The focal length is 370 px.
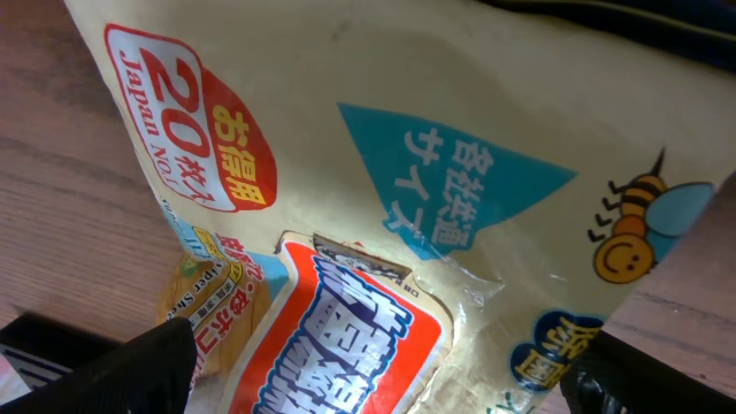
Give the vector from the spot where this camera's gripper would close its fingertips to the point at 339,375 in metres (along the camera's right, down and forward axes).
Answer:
(-0.007, 0.012, 0.006)

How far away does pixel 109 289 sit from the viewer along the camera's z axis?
19.6 centimetres

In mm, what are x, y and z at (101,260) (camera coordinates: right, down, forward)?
(-134, 26, 184)

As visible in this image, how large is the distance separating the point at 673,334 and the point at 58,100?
0.722 feet

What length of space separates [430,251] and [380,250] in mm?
11

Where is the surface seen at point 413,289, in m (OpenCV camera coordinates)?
(0.009, 0.017, 0.077)

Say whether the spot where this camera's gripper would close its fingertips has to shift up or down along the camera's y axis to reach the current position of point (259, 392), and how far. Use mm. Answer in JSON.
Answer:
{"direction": "down", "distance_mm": 22}

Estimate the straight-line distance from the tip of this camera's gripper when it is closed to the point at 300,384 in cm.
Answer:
2.8

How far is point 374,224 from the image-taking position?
0.07 metres

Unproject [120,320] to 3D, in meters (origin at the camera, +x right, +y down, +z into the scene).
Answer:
(-0.143, 0.065, 0.212)

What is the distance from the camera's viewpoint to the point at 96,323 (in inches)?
8.83

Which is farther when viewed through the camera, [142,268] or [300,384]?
[142,268]

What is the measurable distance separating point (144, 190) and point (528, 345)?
5.75 inches

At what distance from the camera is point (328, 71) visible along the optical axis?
5.3 cm

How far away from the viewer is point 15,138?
152 mm

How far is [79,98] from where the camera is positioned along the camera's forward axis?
0.429ft

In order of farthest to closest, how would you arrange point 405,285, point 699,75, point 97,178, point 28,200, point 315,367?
point 28,200, point 97,178, point 315,367, point 405,285, point 699,75

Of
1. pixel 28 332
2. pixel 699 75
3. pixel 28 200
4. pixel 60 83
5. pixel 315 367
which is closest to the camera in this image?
pixel 699 75

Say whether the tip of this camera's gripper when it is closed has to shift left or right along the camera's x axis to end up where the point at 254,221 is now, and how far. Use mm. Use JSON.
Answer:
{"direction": "left", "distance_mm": 25}

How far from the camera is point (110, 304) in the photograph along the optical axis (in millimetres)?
205

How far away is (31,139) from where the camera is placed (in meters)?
0.15

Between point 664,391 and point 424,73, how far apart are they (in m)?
0.06

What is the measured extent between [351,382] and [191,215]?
61mm

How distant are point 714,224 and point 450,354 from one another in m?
0.07

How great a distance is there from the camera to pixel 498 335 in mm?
67

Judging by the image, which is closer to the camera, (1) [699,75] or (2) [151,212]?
(1) [699,75]

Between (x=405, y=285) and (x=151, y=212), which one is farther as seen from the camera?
(x=151, y=212)
